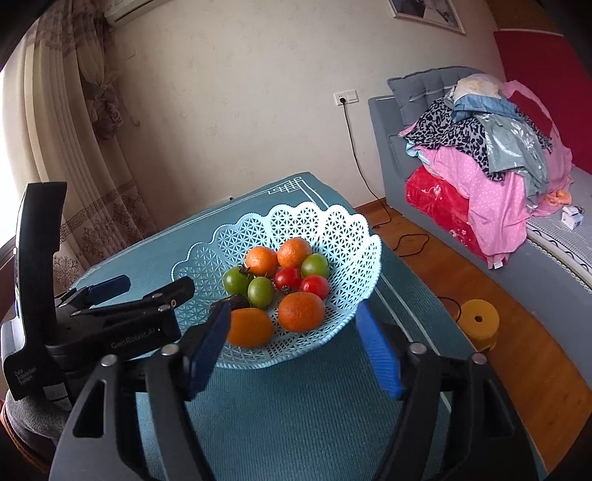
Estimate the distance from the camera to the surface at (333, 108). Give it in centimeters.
134.5cm.

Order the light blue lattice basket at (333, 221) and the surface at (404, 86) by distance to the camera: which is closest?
The light blue lattice basket at (333, 221).

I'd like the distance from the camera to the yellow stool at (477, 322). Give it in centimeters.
63.2cm.

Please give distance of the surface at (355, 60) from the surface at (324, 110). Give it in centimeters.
49.4cm.

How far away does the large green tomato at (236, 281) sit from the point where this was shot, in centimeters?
23.3cm.

